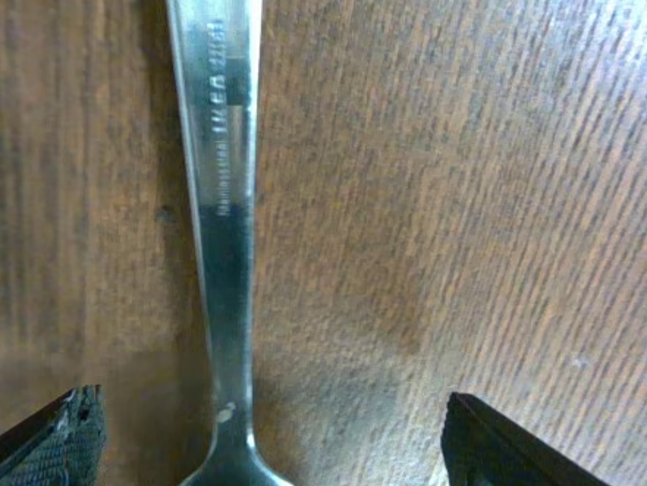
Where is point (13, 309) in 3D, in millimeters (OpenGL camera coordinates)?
(-65, -14, -93)

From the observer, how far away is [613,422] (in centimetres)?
11.8

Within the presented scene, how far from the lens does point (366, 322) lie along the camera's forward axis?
10.2 centimetres

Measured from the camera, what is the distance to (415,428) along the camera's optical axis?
0.373ft

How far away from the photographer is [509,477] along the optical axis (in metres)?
0.074

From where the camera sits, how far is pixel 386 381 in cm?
10.8

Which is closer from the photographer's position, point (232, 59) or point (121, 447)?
point (232, 59)

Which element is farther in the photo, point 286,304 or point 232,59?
point 286,304

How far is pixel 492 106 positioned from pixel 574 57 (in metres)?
0.015

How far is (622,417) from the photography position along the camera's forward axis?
0.387 ft

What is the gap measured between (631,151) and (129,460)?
4.92 inches

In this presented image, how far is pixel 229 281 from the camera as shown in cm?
9.3

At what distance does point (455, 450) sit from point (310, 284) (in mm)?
41

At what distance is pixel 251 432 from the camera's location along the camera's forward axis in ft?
0.344

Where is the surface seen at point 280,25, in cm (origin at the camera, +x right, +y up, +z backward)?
(-0.7, 3.7, -8.0)

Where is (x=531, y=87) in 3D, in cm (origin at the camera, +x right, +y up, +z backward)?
(3.6, 2.7, -8.8)

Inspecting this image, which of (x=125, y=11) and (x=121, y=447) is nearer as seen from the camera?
(x=125, y=11)

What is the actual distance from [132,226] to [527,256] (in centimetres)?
7.9

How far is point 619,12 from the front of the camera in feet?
0.280

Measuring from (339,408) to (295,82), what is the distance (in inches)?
2.81
